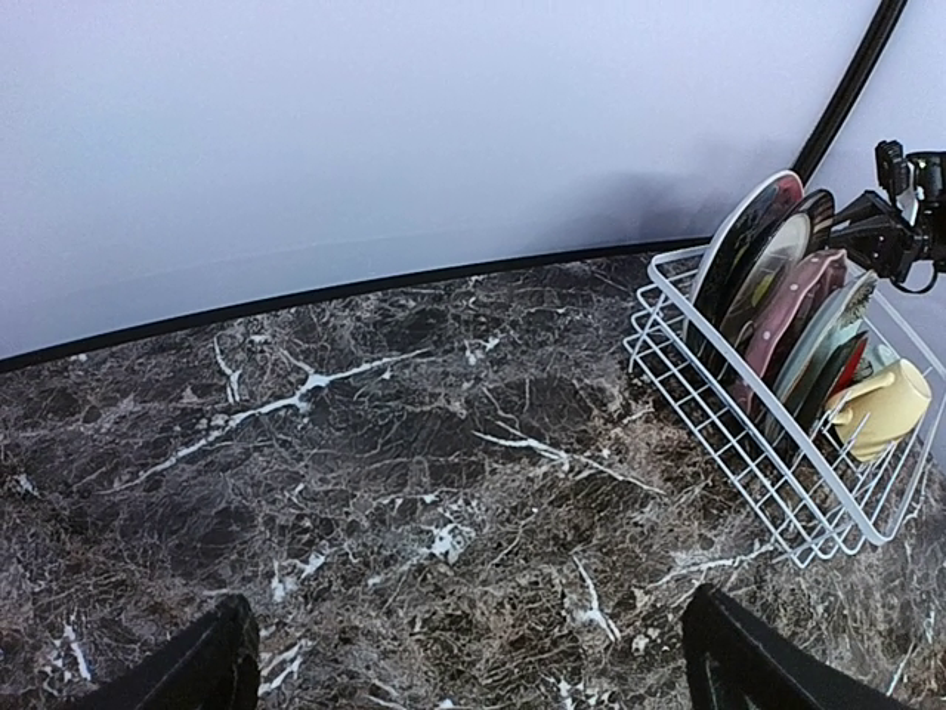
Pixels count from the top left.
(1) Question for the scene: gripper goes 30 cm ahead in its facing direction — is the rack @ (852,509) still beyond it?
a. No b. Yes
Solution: a
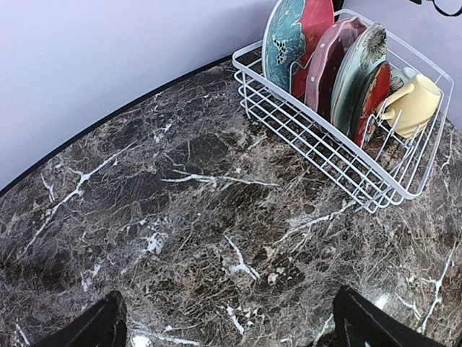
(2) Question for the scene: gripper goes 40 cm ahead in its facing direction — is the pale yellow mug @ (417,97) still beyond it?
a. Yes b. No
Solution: b
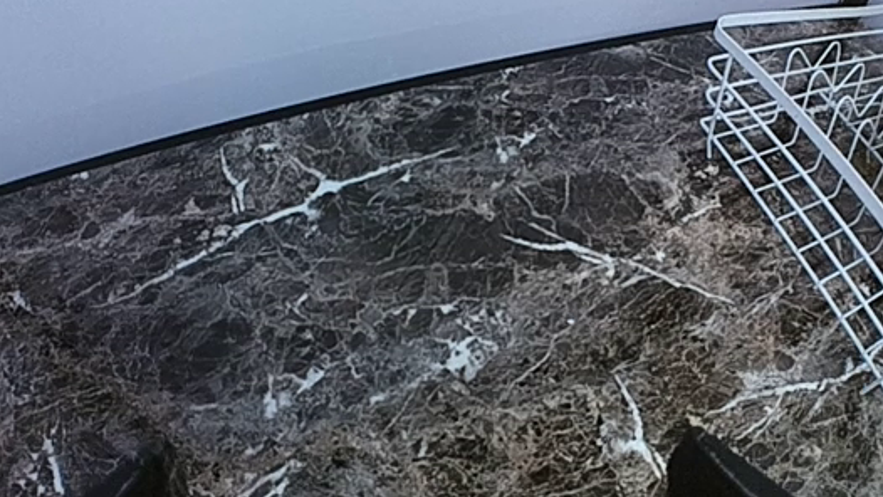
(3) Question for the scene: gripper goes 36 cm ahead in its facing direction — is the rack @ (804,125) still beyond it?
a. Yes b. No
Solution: b
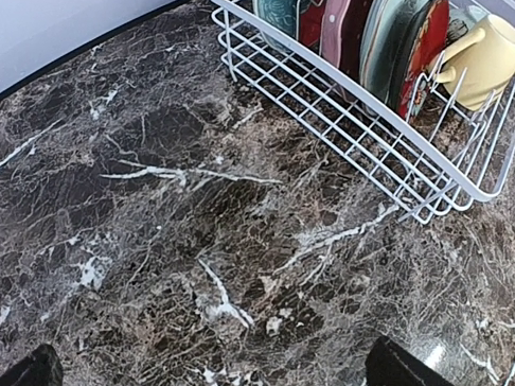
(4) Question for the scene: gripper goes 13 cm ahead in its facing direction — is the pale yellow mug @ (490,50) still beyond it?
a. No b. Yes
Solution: b
